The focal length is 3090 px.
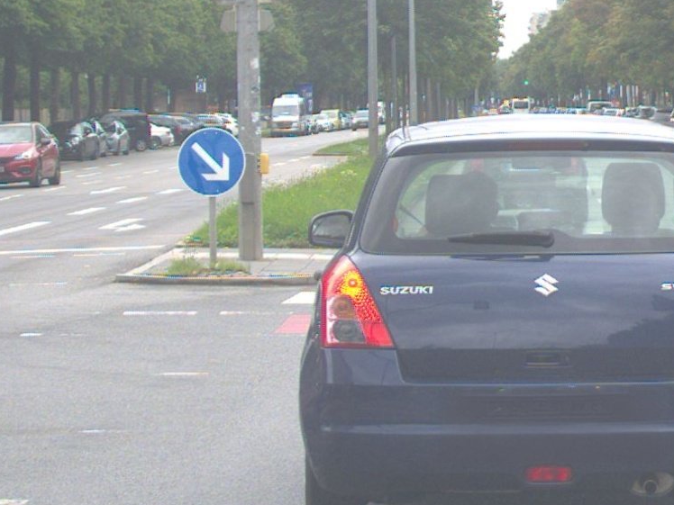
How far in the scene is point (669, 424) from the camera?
31.7ft

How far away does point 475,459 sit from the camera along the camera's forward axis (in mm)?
9670

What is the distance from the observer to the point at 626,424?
31.6 feet

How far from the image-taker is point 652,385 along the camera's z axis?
9.71 m

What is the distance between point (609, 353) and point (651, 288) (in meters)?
0.25

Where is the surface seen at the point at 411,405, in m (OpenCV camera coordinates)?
(0.23, 0.48, 9.79)

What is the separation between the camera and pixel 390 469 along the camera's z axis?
970 centimetres

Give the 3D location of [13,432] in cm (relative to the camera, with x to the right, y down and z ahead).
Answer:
(-156, 86, 1506)

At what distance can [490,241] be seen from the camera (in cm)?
1019

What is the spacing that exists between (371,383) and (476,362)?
343 millimetres

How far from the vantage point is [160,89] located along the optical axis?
27.0 meters

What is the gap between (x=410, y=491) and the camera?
974cm

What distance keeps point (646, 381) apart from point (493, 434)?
1.67ft

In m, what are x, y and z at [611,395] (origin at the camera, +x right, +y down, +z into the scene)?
(0.86, 0.45, 9.72)

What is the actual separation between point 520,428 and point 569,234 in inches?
29.1

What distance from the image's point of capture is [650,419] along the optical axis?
9.67m
